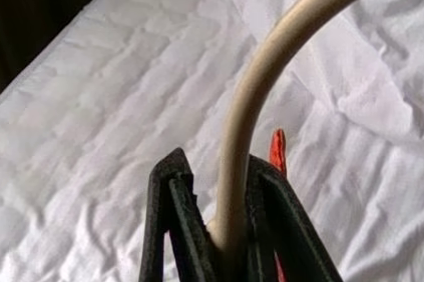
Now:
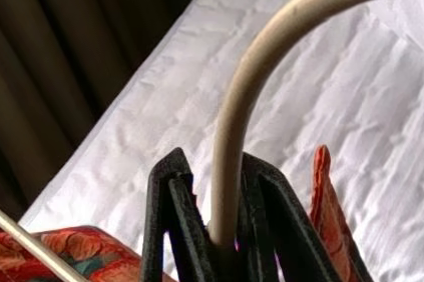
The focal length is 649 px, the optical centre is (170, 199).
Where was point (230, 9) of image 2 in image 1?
[118, 25]
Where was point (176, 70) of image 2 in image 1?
[58, 82]
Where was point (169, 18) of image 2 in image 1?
[53, 28]
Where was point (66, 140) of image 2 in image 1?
out of view
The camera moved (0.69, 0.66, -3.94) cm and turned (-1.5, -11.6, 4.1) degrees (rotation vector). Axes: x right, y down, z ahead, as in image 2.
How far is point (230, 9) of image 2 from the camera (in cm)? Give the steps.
Match in image 1: (118, 25)
Lens distortion: small
Without the rotation = (118, 25) rotated by (1.5, 11.6, -4.1) degrees = (237, 6)
Shift in x = 237 − 230 = 7 px, too small to triangulate
Depth by eye ≈ 109.3 cm
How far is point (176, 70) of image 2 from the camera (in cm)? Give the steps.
Match in image 1: (58, 82)
Lens distortion: small
Without the rotation = (58, 82) rotated by (1.5, 11.6, -4.1) degrees = (182, 70)
Shift in x = 182 − 176 = 6 px, too small to triangulate
Depth by eye ≈ 104.0 cm
